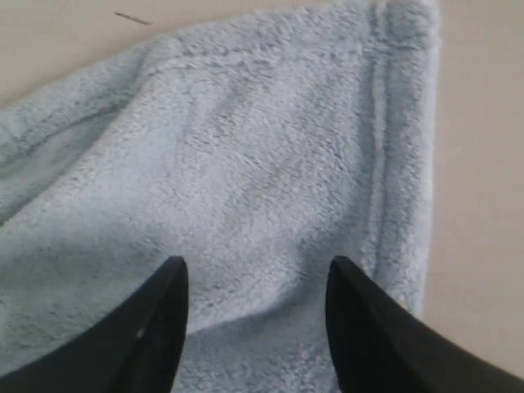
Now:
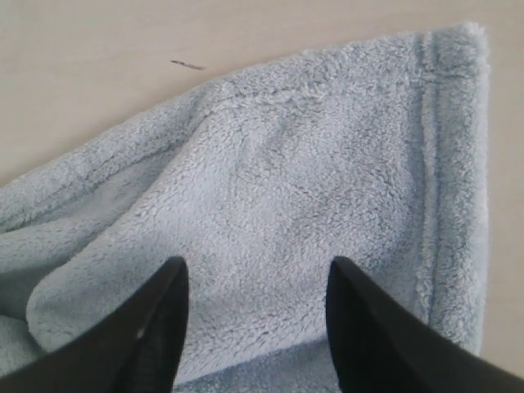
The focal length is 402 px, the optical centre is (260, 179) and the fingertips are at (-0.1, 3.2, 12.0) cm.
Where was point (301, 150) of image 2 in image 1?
[252, 117]
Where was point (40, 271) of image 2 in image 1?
out of view
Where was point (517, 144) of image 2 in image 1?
[462, 121]
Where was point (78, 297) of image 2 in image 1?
[10, 264]
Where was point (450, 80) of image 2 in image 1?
[401, 52]
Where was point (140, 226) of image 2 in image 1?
[77, 191]
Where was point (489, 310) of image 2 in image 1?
[428, 285]
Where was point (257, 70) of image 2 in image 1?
[207, 27]
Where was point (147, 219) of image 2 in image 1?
[86, 184]
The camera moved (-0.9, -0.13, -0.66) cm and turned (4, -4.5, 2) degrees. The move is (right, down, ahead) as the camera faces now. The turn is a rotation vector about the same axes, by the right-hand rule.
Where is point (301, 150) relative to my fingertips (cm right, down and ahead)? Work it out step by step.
In image 1: (252, 117)
Lens distortion: small
Without the rotation = (252, 117) rotated by (-4, 4.5, -2) degrees = (282, 145)
Disparity in x = 282 - 301 = -19 px
Pixels from centre = 282 - 260 = 22 px
Depth = (focal length × move right - pixels from centre × move ahead) / disparity = (402 × (-0.9) - 22 × (-0.66)) / (-19) = (-361.8 - (-14.52)) / (-19) = -347.28 / (-19) = 18.3 cm
Right of the camera = (x - centre x) × depth / focal length = (301 - 260) × 18.3 / 402 = 1.9 cm
Down from the camera = (y - centre y) × depth / focal length = (150 - 179) × 18.3 / 402 = -1.3 cm
From the fingertips = (right, down, depth) - fingertips = (1.9, -1.3, 18.3) - (-0.1, 3.2, 12.0) = (2.0, -4.5, 6.3) cm
Between the fingers? no
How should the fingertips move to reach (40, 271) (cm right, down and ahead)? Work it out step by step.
In image 1: out of view, so can't triangulate
Estimated depth ≈ 19.6 cm
Right of the camera ≈ -10.6 cm
Down from the camera ≈ 4.4 cm
From the fingertips = (right, down, depth) - fingertips = (-10.6, 4.4, 19.6) - (-0.1, 3.2, 12.0) = (-10.5, 1.2, 7.6) cm
Between the fingers? no
